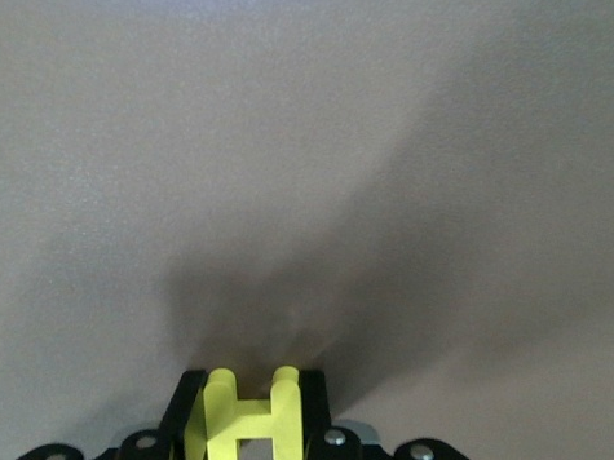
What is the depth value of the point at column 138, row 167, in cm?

13.7

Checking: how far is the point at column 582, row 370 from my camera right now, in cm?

16.0

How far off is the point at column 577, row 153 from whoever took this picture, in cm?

14.0

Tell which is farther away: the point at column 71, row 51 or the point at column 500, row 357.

point at column 500, row 357

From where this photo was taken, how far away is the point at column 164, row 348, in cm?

15.4

